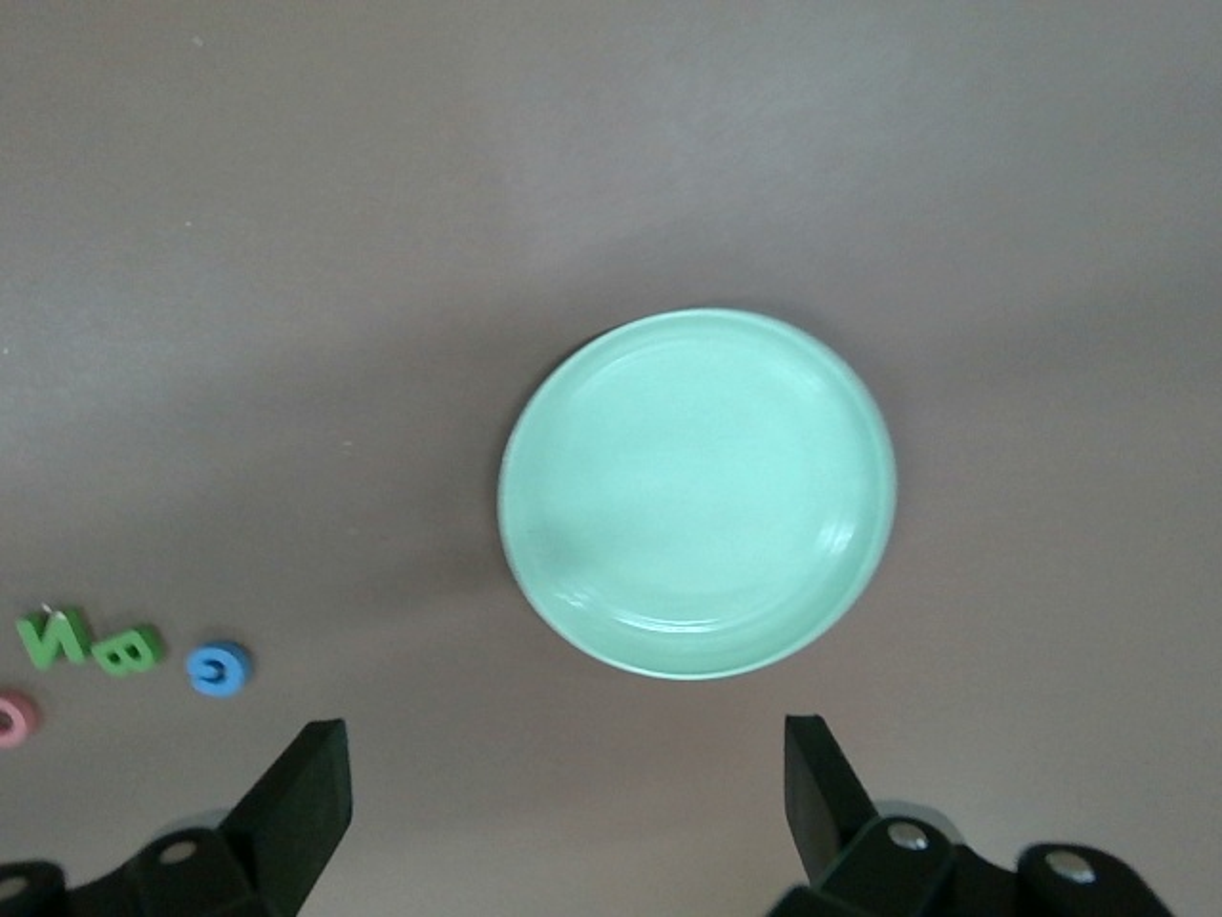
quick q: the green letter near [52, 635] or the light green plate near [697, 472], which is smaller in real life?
the green letter
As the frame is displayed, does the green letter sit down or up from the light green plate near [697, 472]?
down
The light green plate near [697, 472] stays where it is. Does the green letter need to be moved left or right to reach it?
right
